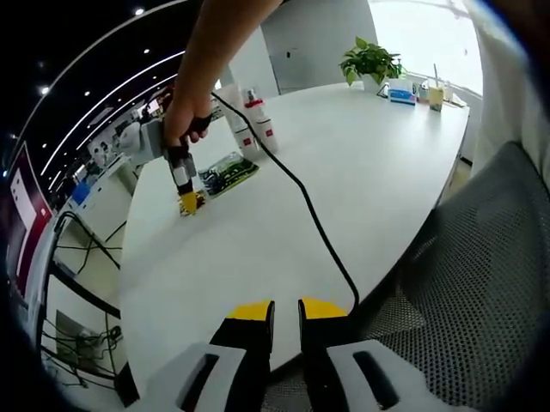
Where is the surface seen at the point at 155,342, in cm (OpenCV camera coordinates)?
(-15.9, 15.8, 14.2)

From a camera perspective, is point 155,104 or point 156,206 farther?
point 155,104

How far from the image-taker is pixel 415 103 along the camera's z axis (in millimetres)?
560

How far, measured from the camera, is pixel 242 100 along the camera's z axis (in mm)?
328

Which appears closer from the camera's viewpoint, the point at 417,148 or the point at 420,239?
the point at 420,239

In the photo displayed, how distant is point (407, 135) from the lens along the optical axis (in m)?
0.358

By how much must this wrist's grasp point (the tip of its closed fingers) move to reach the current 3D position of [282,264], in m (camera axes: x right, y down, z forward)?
(0.002, 0.004, 0.073)

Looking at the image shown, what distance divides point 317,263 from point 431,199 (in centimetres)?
20.5

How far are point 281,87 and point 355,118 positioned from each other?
333.0 centimetres

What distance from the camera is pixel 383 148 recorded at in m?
0.328

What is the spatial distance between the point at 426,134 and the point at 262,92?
107.02 inches

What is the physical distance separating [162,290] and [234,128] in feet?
1.095

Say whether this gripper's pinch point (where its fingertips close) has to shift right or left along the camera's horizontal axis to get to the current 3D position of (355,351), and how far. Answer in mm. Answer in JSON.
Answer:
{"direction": "right", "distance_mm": 31}

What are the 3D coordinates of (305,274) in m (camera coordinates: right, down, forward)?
(0.023, 0.061, 0.183)

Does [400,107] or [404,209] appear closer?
[404,209]

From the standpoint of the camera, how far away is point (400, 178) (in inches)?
9.98

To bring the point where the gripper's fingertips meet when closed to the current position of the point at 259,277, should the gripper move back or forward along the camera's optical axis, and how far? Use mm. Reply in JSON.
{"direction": "forward", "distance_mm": 67}

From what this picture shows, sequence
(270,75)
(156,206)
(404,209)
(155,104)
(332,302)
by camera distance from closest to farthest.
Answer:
(332,302) < (404,209) < (156,206) < (270,75) < (155,104)

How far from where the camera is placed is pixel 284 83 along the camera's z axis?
2.832 m

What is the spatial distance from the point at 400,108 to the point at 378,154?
49.7cm

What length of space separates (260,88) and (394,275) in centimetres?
298.9

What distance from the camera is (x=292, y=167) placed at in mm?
334

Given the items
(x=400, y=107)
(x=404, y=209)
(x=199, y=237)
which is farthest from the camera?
(x=400, y=107)

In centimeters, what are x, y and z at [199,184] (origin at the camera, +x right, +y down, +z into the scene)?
(-18.8, -7.1, 37.5)

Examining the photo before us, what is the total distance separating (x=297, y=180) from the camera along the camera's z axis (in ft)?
0.981

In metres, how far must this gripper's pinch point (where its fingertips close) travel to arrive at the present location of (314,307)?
0.039

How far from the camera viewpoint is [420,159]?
11.00 inches
